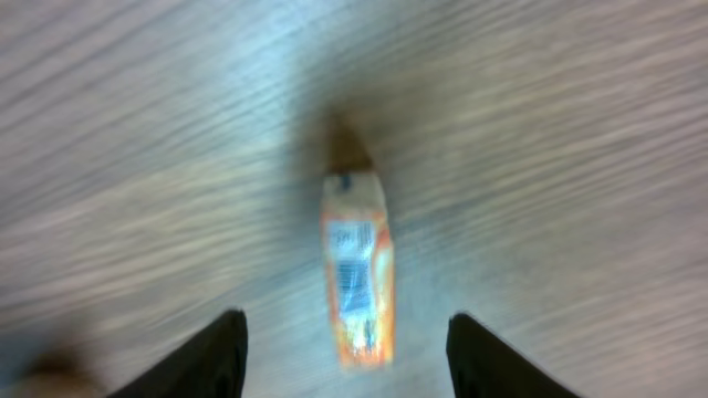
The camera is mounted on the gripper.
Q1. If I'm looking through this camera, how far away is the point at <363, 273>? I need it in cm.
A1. approximately 13.5 centimetres

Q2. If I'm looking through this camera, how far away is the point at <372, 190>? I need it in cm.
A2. approximately 14.9 centimetres

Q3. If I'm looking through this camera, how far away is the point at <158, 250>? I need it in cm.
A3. approximately 19.0 centimetres

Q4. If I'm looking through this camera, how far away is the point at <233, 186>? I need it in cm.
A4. approximately 18.0 centimetres

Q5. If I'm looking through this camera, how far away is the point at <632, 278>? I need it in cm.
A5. approximately 21.0 centimetres

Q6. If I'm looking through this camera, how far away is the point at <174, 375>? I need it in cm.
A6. approximately 6.1 centimetres

